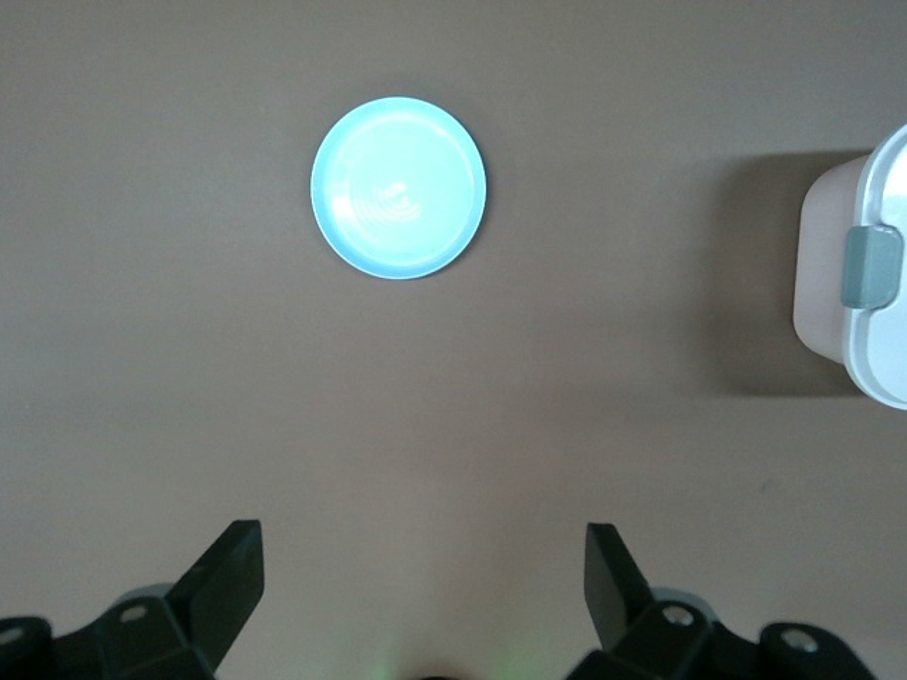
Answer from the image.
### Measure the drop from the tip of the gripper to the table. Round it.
about 18 inches

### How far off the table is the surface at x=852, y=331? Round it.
about 6 inches

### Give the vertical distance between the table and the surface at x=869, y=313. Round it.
about 6 inches

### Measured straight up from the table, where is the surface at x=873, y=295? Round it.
about 6 inches

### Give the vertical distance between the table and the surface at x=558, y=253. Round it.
about 0 inches

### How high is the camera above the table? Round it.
about 24 inches

